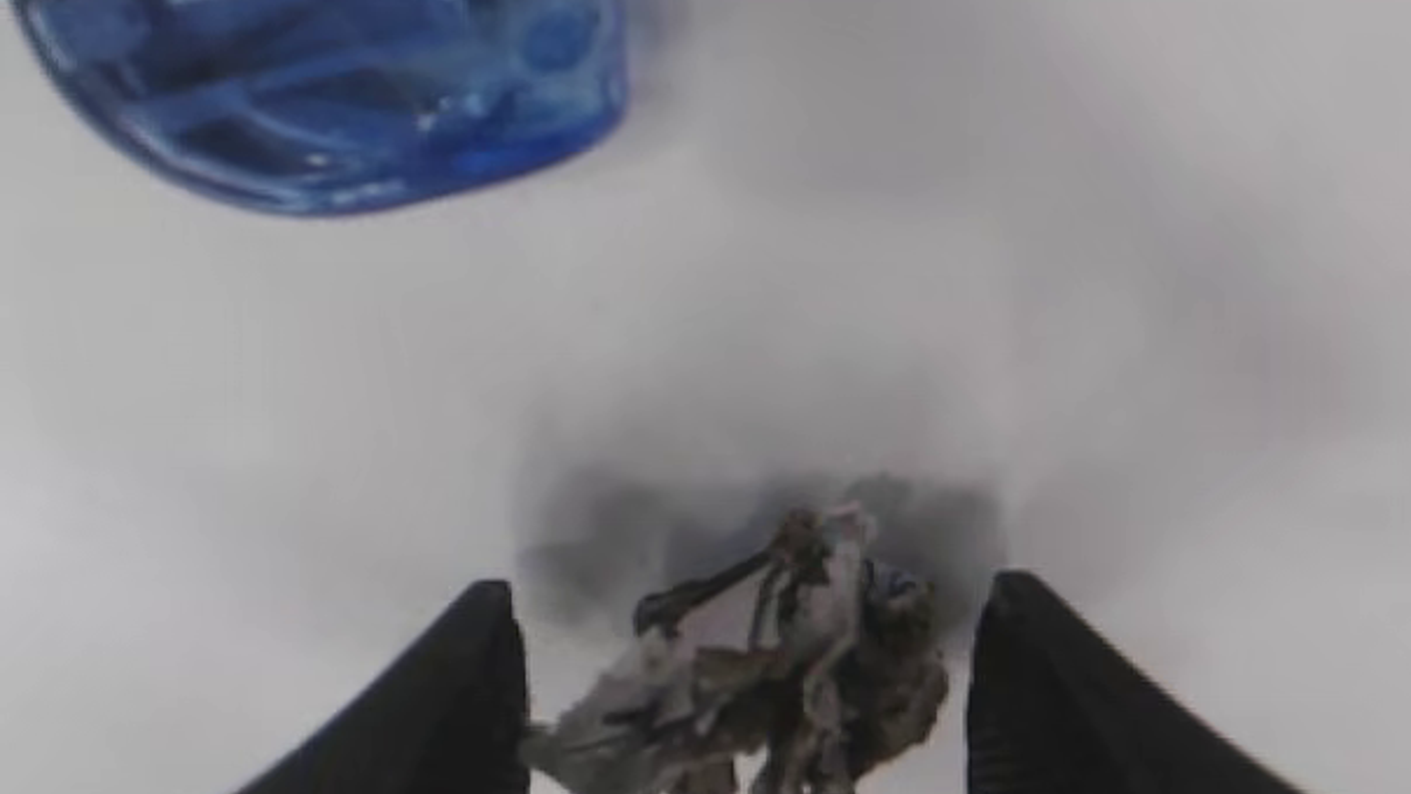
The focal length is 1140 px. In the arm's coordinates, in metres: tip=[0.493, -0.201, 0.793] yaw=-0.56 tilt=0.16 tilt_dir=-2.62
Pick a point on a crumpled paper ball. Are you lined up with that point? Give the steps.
Crumpled paper ball: at (748, 718)
Going straight down, the gripper lands at: (742, 610)
Offset right in the image ≈ 0.001 m
Offset up in the image ≈ 0.001 m
Image right, in the arm's axes = (cos(yaw), sin(yaw)) = (cos(-0.56), sin(-0.56)) = (0.847, -0.531)
Image up, in the arm's axes = (-sin(yaw), cos(yaw)) = (0.531, 0.847)
Move = offset right × image right + offset up × image up = 0.001 × (0.847, -0.531) + 0.001 × (0.531, 0.847) = (0.001, 0.000) m
Target = tip + move = (0.493, -0.201) + (0.001, 0.000) = (0.494, -0.201) m
Distance to move = √(0.001² + 0.000²) = 0.001 m
Lined up (within 0.02 m)? 0.001 < 0.02, so yes
